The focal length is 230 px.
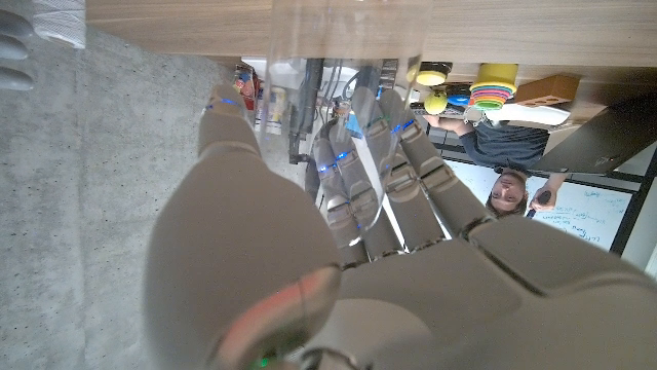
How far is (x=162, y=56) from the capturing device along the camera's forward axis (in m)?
0.739

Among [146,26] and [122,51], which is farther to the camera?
[122,51]

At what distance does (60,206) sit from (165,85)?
1.414 feet

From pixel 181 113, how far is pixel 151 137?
130 millimetres

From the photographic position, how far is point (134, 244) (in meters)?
0.786

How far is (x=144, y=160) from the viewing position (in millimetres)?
755

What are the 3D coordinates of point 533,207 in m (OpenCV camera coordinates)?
(0.946, 0.045, 1.057)

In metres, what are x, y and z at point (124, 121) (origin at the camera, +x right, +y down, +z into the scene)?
(-0.619, -0.207, 0.686)

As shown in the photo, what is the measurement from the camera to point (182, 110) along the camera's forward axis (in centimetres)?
82.8

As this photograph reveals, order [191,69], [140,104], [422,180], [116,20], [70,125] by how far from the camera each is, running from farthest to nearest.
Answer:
[191,69] > [140,104] > [70,125] > [116,20] > [422,180]

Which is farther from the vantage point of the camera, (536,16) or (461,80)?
(461,80)

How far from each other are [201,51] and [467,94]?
72.1cm

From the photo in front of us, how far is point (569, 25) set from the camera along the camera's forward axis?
0.824 ft

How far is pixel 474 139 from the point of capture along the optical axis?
141.8 cm

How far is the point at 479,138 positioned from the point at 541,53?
1.115 meters

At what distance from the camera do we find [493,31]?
28.8 cm

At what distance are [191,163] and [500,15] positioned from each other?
38.88 inches

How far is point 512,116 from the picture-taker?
0.761m

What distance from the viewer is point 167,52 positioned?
0.674 m

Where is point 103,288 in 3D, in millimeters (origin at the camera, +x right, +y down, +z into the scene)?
(-730, 272, 733)

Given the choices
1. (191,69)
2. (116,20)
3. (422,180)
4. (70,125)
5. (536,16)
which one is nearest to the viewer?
(422,180)

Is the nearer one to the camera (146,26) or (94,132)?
(146,26)

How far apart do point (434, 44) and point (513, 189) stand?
1.306 meters
